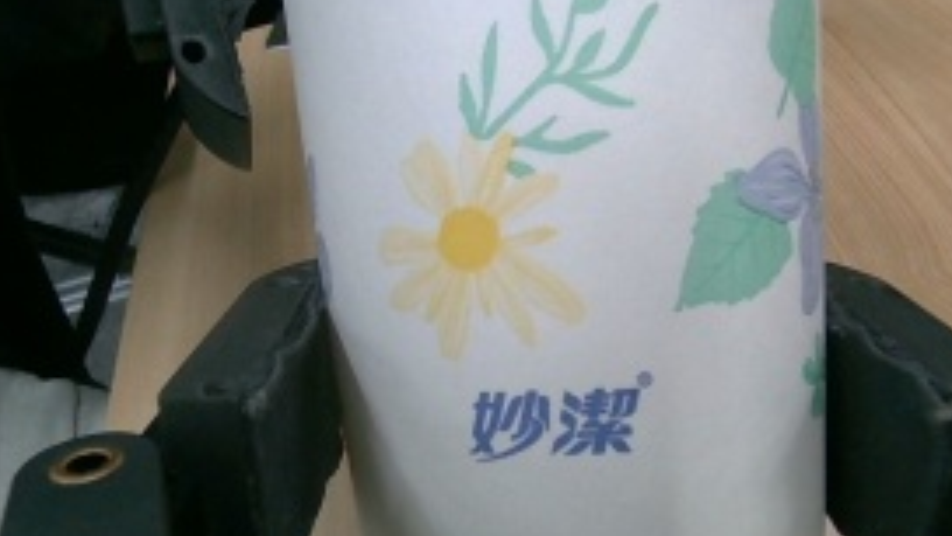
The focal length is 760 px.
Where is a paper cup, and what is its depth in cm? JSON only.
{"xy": [554, 15], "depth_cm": 6.8}
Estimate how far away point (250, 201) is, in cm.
35.7
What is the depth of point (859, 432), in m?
0.080
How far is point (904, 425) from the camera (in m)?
0.072
